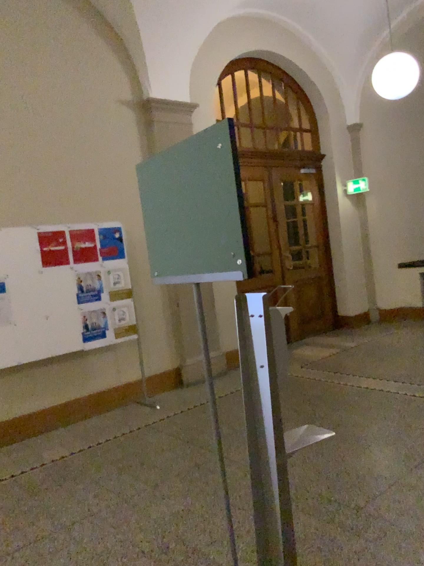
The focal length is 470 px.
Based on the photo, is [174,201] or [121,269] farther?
[121,269]

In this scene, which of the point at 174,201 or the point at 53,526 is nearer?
the point at 174,201

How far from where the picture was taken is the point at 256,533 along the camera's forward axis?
2266mm

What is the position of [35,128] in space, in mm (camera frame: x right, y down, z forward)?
(-1732, -1463, 4664)

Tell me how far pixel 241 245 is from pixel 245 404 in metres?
0.67

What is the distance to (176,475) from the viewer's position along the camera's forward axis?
10.6 feet

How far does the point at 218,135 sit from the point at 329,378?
4.16m

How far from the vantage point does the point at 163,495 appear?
2996 millimetres

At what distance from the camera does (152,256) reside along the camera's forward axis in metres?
1.56

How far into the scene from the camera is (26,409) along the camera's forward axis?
176 inches

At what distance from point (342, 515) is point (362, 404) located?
1.70 meters

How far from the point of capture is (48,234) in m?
4.39

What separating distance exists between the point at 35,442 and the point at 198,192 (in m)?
3.68

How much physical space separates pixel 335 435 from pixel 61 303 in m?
2.68

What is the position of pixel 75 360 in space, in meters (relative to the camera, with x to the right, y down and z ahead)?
(-1.36, 0.84, 4.74)

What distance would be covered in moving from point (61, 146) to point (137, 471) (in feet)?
10.8

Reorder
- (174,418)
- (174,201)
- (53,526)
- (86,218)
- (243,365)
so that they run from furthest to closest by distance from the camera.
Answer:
(86,218)
(174,418)
(53,526)
(243,365)
(174,201)

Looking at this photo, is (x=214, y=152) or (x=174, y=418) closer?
(x=214, y=152)

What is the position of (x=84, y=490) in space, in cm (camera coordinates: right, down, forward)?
(-86, 144, 318)

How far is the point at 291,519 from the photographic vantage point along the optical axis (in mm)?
1921

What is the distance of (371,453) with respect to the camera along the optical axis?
10.5 feet

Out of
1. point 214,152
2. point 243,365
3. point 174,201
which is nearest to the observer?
point 214,152

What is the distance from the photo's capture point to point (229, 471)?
10.1 ft
